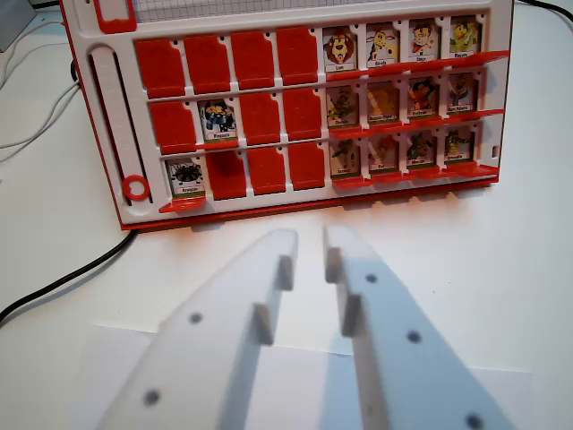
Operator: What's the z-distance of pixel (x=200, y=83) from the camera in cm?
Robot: 21.6 centimeters
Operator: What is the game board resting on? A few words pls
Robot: A white surface
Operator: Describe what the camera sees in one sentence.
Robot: A gripper's blurry, pale fingers reach over a white surface toward a red-and-white game board with flip-up cartoon character cards.
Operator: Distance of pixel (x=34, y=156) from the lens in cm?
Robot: 29.2 centimeters
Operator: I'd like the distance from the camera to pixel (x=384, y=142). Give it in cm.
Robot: 24.9 centimeters
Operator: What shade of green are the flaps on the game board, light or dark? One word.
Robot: Red
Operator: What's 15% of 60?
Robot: 15% of 60 is 9.
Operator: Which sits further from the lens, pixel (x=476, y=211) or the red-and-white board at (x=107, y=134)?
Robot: Pixel (x=476, y=211)
